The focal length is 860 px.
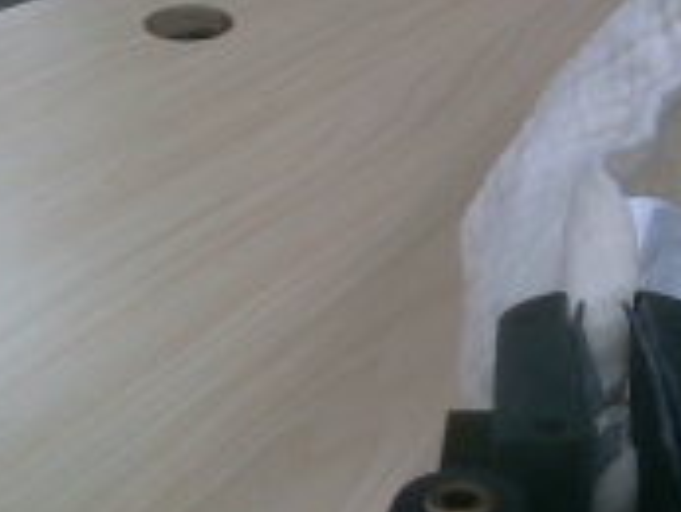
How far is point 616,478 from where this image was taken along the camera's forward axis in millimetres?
93

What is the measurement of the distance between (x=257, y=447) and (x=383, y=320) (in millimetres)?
72

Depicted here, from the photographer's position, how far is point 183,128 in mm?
441

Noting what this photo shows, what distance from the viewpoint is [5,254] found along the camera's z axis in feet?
1.207

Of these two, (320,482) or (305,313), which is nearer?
(320,482)

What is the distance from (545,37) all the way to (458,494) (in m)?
0.494

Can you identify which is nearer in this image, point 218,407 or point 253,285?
point 218,407

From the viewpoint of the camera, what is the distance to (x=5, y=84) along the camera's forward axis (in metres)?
0.472

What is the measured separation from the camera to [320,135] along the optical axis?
0.435 m

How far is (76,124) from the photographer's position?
0.444 meters

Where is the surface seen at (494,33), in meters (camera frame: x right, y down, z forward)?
(0.096, -0.138, 0.530)

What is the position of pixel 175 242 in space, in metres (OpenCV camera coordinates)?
(-0.065, -0.005, 0.372)

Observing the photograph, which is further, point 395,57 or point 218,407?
point 395,57

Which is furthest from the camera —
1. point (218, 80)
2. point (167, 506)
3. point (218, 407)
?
point (218, 80)

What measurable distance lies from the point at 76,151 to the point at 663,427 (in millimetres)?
380

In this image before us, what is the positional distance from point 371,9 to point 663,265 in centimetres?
41.5

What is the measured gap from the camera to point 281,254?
0.364m

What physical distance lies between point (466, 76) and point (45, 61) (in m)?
0.221

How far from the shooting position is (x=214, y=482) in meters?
0.276

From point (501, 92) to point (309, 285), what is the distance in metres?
0.189

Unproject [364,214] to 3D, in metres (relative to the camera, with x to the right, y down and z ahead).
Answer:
(0.012, -0.018, 0.384)

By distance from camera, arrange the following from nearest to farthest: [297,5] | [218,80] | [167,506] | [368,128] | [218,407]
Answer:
1. [167,506]
2. [218,407]
3. [368,128]
4. [218,80]
5. [297,5]

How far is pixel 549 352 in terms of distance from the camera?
94 mm
